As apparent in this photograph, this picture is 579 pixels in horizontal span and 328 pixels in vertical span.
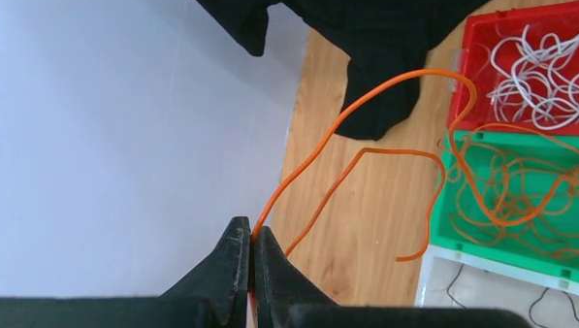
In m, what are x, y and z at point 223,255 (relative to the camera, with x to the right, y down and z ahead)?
(-0.017, 0.023, 0.105)

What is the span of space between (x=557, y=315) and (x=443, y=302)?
0.10 metres

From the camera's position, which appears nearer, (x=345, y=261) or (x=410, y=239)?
(x=410, y=239)

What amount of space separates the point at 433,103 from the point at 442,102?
0.01 metres

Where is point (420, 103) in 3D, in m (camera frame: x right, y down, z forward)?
(0.168, -0.078, 0.562)

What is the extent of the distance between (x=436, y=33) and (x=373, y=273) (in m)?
0.32

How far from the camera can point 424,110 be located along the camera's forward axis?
558 millimetres

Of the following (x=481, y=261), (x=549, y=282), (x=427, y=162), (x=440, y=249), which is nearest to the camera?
(x=549, y=282)

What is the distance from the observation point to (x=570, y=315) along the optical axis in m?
0.42

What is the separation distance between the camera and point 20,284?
44.2 centimetres

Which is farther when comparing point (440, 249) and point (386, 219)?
point (386, 219)

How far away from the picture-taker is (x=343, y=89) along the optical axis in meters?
0.65

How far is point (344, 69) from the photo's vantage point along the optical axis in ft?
2.14

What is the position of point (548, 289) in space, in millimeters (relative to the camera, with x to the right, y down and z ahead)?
(260, 127, 438)

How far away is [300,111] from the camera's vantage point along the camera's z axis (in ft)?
2.31

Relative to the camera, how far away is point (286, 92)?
0.70 metres

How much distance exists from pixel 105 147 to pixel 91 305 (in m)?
0.51

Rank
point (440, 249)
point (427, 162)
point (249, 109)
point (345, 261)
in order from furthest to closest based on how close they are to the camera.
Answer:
point (249, 109) → point (345, 261) → point (427, 162) → point (440, 249)

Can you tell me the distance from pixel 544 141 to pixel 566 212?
0.10 metres

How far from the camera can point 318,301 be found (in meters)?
0.08

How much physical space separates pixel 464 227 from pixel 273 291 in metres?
0.42

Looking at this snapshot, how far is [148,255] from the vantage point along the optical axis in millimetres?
557

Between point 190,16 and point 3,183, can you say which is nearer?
point 3,183
